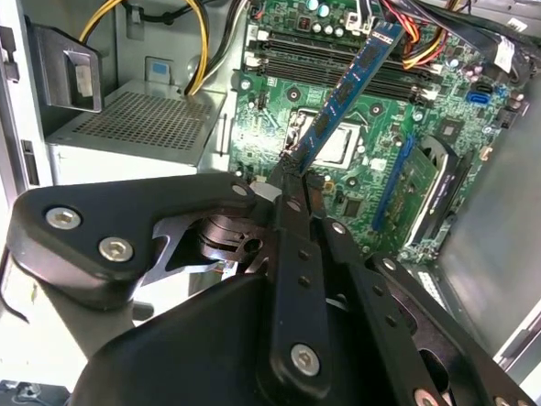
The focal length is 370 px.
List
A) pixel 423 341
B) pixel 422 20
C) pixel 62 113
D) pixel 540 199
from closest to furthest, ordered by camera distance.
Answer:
pixel 423 341, pixel 62 113, pixel 422 20, pixel 540 199

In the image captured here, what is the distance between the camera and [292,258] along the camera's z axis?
9.0 centimetres

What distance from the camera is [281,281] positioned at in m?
0.080

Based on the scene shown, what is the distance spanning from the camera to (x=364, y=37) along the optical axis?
0.290m

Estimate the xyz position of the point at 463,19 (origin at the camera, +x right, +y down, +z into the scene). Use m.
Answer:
(0.121, -0.115, 0.228)

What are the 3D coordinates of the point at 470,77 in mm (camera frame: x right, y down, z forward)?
(165, -103, 299)

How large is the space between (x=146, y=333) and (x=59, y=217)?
0.030 m

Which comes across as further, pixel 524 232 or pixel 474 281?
pixel 474 281

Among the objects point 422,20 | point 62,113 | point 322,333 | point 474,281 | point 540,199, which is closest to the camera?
point 322,333

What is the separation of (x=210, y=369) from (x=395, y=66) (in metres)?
0.299

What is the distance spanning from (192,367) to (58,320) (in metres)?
0.026

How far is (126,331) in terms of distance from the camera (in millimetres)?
68

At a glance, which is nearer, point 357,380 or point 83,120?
point 357,380

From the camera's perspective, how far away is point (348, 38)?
29.1 cm

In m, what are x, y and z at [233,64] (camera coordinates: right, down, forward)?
(-0.032, -0.120, 0.315)

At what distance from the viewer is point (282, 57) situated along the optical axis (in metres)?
0.300

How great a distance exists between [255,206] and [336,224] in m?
0.030

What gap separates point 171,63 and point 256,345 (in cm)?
30.1

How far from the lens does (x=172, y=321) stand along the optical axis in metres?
0.067

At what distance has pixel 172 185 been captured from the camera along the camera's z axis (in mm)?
100

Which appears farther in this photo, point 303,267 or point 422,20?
point 422,20

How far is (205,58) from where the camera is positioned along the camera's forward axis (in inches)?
11.15

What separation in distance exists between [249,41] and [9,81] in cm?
17.0
